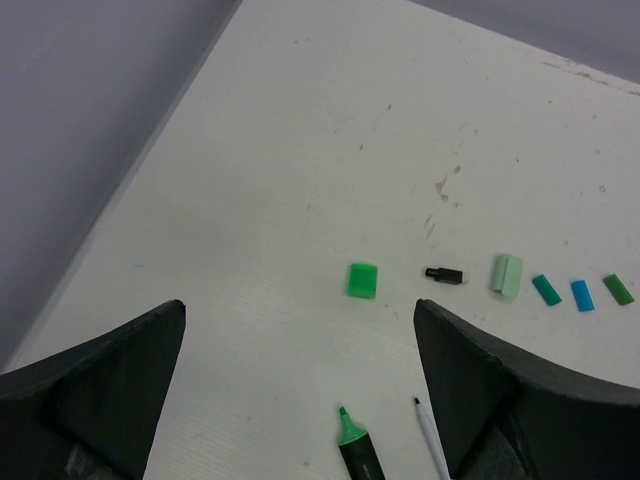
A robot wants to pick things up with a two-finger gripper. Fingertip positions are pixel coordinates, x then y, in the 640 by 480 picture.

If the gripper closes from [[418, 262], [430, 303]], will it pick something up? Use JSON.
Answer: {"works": false, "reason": "slips"}

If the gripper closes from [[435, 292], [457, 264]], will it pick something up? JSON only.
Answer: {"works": true}

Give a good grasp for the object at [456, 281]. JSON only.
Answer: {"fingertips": [[440, 293], [443, 259]]}

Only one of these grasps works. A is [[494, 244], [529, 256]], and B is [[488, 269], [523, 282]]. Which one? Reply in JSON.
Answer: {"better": "B", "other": "slips"}

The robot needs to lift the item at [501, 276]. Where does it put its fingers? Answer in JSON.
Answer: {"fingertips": [[484, 270], [527, 285]]}

